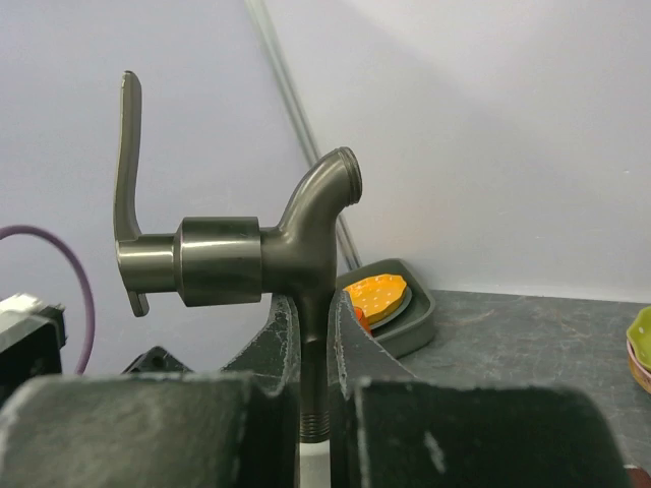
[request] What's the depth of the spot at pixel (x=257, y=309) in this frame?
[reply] 88.5 cm from the camera.
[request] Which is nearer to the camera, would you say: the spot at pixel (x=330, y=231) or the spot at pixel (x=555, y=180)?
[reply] The nearer one is the spot at pixel (x=330, y=231).
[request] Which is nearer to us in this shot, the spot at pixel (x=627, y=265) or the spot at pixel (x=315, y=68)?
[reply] The spot at pixel (x=627, y=265), I think.
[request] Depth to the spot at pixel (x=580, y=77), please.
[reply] Around 54.5 cm.
